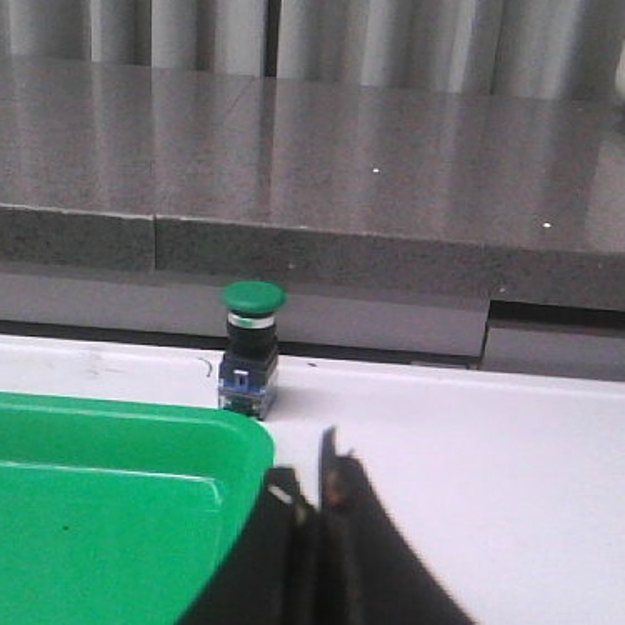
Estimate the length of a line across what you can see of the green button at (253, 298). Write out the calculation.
Physical size ≈ 3.5 cm
Endpoints: (224, 298), (284, 298)
Size in the image = 284 - 224 = 60 px
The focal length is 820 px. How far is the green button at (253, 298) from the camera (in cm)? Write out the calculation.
Depth = focal length * physical size / size in the image = 820 * 3.5 / 60 = 47.8 cm
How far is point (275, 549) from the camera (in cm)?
8.8
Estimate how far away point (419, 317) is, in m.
0.562
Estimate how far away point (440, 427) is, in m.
0.499
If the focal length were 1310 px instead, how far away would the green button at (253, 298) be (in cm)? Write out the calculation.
Depth = focal length * physical size / size in the image = 1310 * 3.5 / 60 = 76.4 cm
